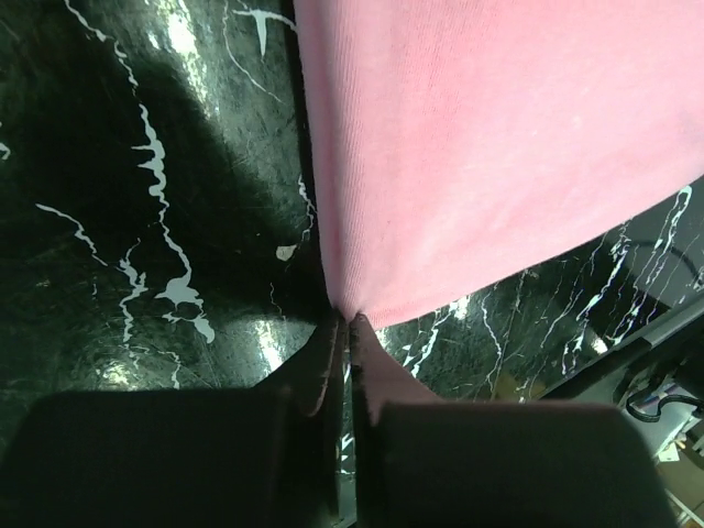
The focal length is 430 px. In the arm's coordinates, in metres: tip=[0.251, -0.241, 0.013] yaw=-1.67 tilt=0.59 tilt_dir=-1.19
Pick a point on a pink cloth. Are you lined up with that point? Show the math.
Pink cloth: pixel (490, 132)
Spot straight below the gripper: (342, 316)
Gap right in the picture ≈ 0.051 m
Gap up in the picture ≈ 0.059 m
Picture right, in the arm's axes = (cos(yaw), sin(yaw)) = (cos(-1.67), sin(-1.67)) = (-0.099, -0.995)
Picture up, in the arm's axes = (-sin(yaw), cos(yaw)) = (0.995, -0.099)
Move = gap right × picture right + gap up × picture up = 0.051 × (-0.099, -0.995) + 0.059 × (0.995, -0.099) = (0.054, -0.057) m
Target = tip + move = (0.251, -0.241) + (0.054, -0.057) = (0.305, -0.298) m
Distance to move = √(0.054² + (-0.057)²) = 0.079 m
Lined up (within 0.02 m)? 0.079 ≥ 0.02, so no
